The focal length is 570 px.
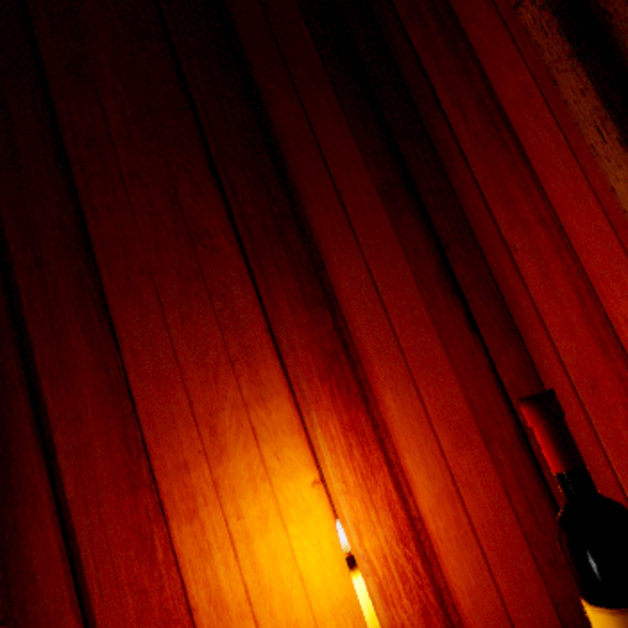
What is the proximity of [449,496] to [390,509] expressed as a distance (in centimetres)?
13

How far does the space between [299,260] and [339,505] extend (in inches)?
19.5

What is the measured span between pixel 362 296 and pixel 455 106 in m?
0.50

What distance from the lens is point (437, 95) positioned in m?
1.37

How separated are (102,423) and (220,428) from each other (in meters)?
0.22

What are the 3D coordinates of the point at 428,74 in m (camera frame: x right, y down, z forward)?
(0.27, -0.59, 1.37)

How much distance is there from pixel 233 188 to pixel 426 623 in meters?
0.93

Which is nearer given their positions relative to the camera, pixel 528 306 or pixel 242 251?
pixel 242 251

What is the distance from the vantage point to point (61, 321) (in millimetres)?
1048

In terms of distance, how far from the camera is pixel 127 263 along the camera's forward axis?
3.66ft

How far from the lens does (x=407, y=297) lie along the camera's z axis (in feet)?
4.25

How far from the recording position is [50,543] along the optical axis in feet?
3.15

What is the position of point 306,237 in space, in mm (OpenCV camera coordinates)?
(-20, -174, 1255)

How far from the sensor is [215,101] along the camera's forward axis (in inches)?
50.1

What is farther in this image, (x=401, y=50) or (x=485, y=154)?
(x=401, y=50)

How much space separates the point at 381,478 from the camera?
117 centimetres

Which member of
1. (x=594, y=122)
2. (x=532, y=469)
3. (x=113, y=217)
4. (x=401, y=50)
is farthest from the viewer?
(x=401, y=50)

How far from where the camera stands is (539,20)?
923 mm

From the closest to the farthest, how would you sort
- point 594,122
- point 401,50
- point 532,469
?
point 594,122
point 532,469
point 401,50

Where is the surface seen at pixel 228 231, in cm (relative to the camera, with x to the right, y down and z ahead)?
(-19, -18, 120)

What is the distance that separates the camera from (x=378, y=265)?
129 cm

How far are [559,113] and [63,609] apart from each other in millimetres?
1226

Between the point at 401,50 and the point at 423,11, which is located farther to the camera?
the point at 401,50
